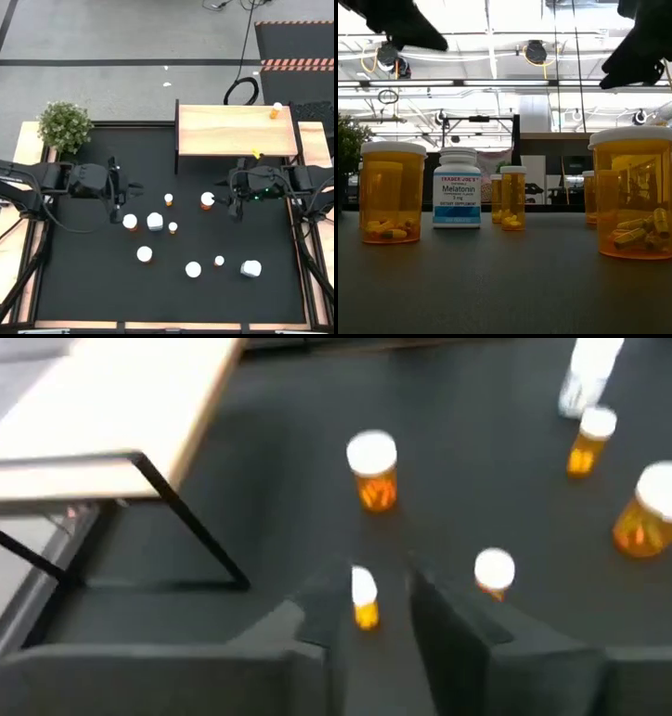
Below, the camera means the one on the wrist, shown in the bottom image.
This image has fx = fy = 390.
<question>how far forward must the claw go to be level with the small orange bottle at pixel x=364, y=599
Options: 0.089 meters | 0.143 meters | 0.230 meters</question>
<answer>0.143 meters</answer>
